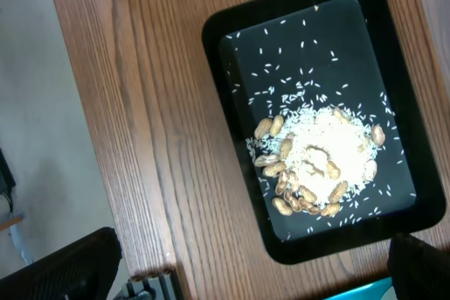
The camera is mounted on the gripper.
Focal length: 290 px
I want to know how far the black tray at [342, 45] is from the camera. 31.7 centimeters
Relative to the hand, does the black tray at [342, 45] fall on the left or right? right
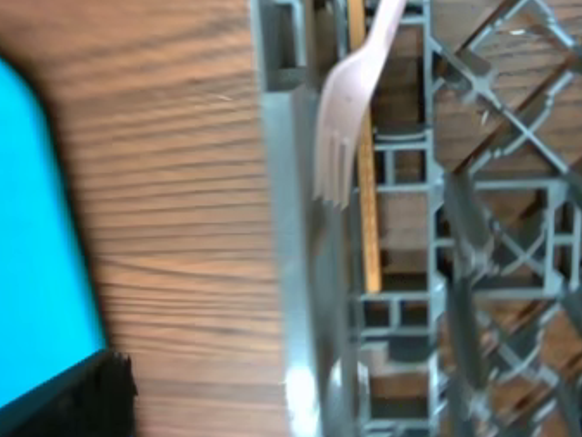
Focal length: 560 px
I want to know how far the white plastic fork at [370, 42] is from the camera. 19.2 centimeters
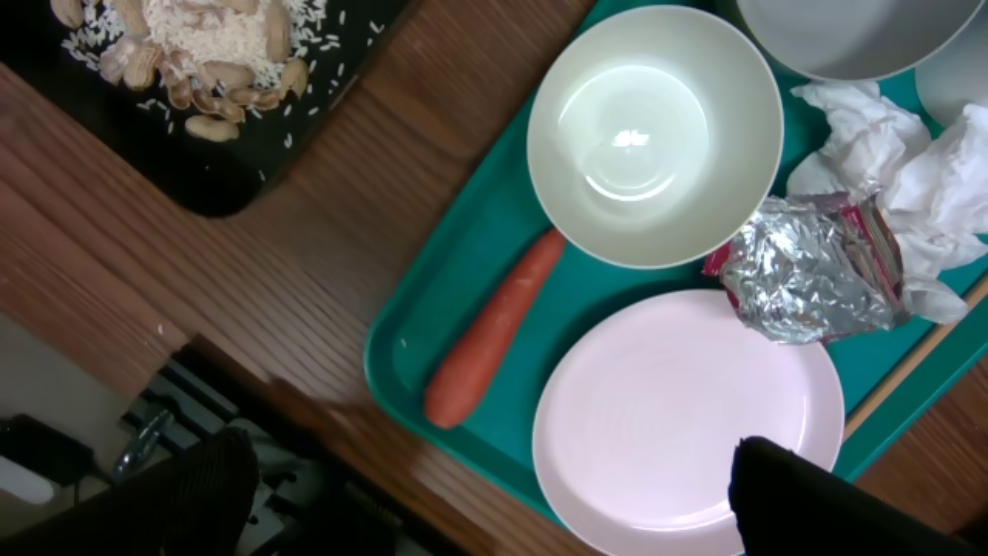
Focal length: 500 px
I want to know how far the black tray at [255, 155] is from the camera. 27.7 centimeters
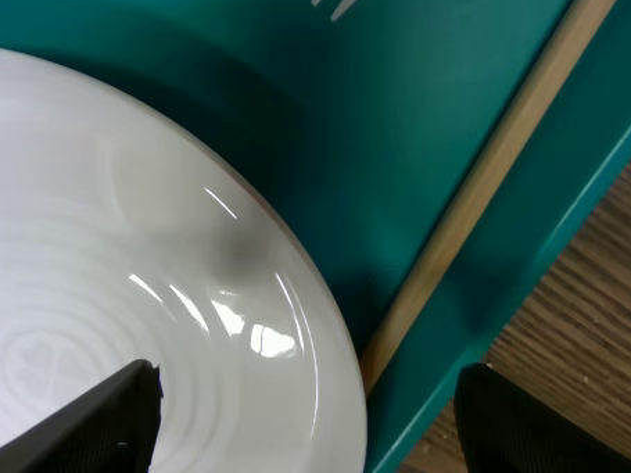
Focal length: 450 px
I want to know how far the wooden chopstick at [491, 182] is from the camera. 10.8 centimeters
